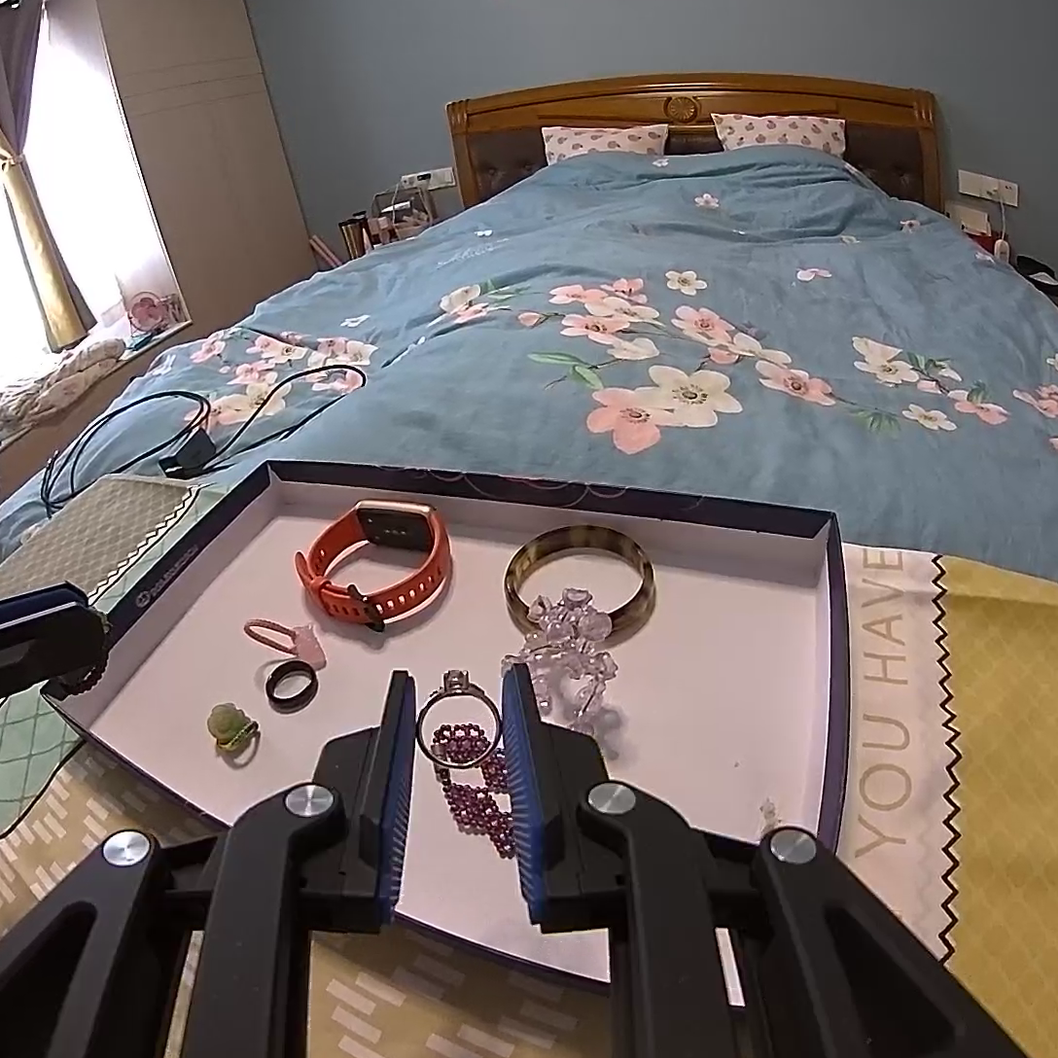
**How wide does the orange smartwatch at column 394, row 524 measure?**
6.7 centimetres

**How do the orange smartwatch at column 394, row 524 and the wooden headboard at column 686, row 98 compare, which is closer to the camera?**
the orange smartwatch

